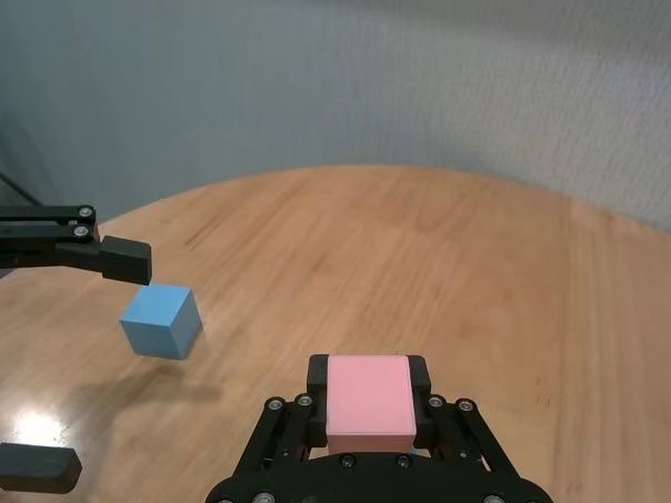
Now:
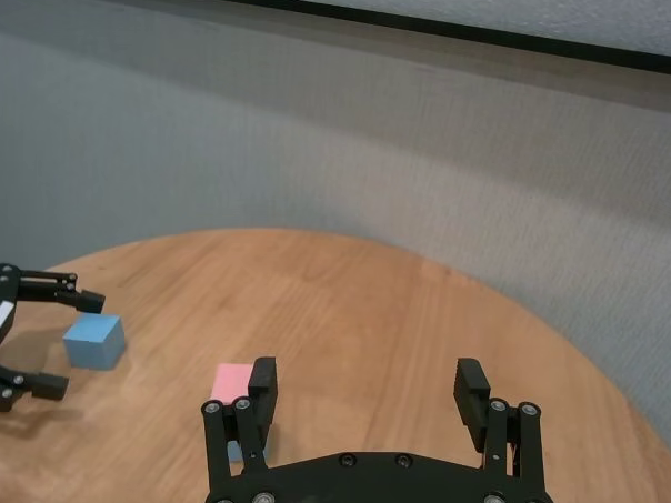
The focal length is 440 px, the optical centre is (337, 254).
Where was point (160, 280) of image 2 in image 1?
[236, 235]
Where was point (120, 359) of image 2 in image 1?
[195, 343]
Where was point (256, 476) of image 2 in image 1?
on the gripper
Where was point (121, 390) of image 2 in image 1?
[199, 388]
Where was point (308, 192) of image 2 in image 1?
[408, 118]
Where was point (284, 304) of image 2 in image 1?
[399, 265]
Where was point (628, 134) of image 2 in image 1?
out of view
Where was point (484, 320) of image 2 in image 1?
out of view
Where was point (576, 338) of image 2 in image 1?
out of view
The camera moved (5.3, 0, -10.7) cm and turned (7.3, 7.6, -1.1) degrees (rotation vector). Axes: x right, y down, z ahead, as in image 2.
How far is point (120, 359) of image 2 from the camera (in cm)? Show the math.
Same point in image 1: (195, 343)
Lens distortion: small
With the camera's turn undone = (195, 343) rotated by (-7.3, -7.6, 1.1) degrees = (118, 406)
Shift in y = 406 - 359 = 47 px
Pixels from centre = 406 - 254 = 152 px
Depth = (focal length * move down - pixels from centre * move ahead) / shift = (440 * 0 - 152 * (-10.7)) / 47 = (0 - (-1626.4)) / 47 = 1626.4 / 47 = 34.6 cm
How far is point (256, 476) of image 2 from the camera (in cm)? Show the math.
Same point in image 1: it moves with the camera, so can't triangulate
Depth by eye: about 10.9 cm
